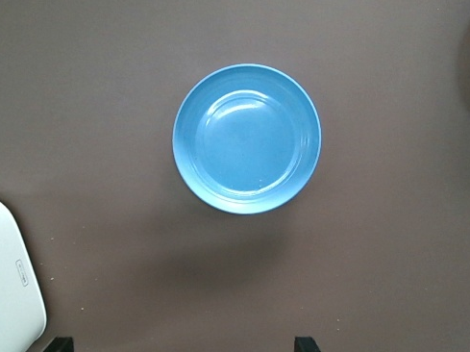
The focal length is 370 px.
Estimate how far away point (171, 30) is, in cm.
49.4
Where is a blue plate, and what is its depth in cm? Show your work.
Position in the image: (247, 130)
Opposite edges: (247, 64), (247, 213)
Span in pixels = 213 - 64 = 149 px
True span ~ 19.8 cm
Depth = focal length * true span / span in pixels = 370 * 19.8 / 149 = 49.2 cm
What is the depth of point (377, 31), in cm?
49.6
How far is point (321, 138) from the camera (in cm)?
52.3
